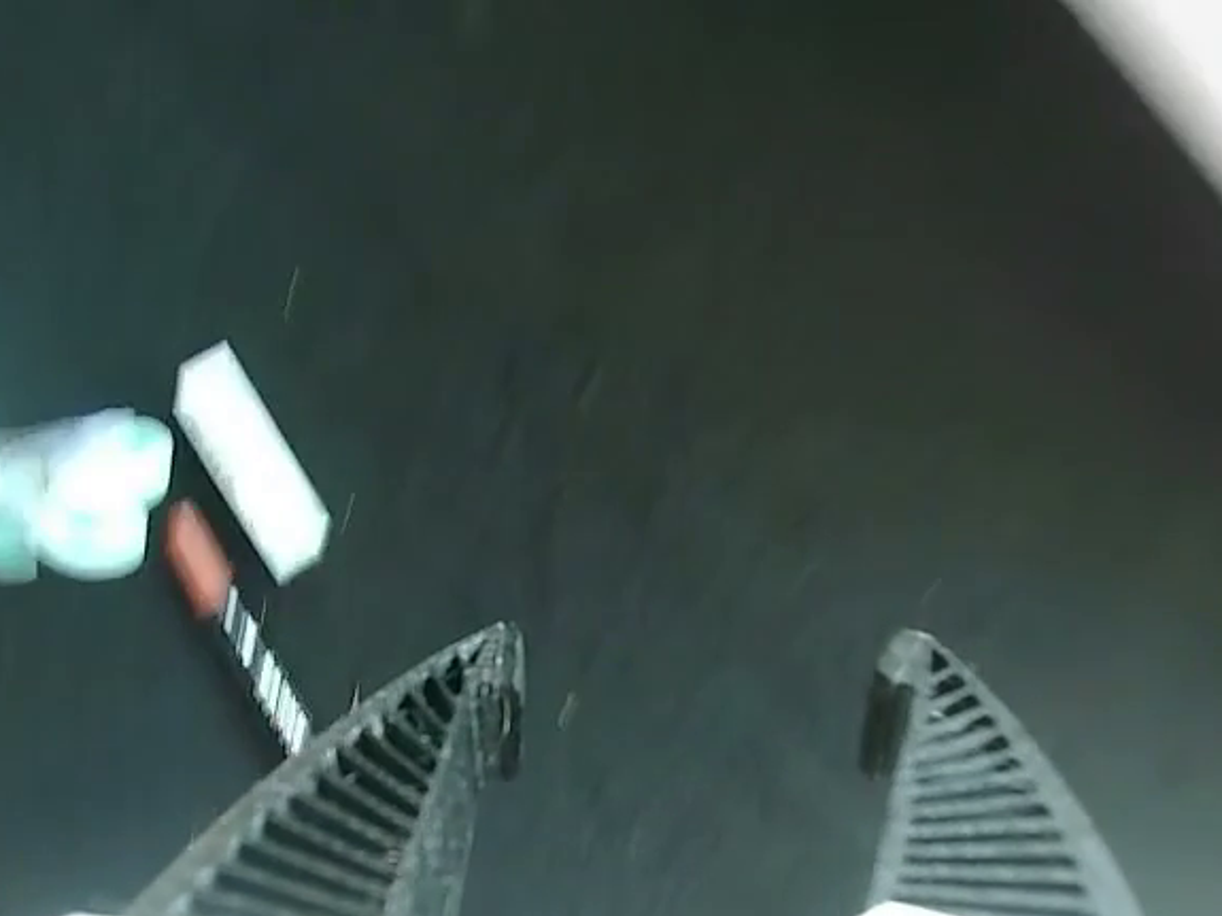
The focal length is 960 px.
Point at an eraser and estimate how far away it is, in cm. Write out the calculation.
Pixel: (249, 462)
Edge pixels: (189, 359), (311, 563)
Size in the image = √((311 - 189)² + (563 - 359)²) = 238 px
Actual size ≈ 7.6 cm
Distance from the camera = focal length × actual size / size in the image = 960 × 7.6 / 238 = 30.7 cm
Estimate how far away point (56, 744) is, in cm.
28.5
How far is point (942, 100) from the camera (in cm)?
39.9
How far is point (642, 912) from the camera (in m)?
0.314
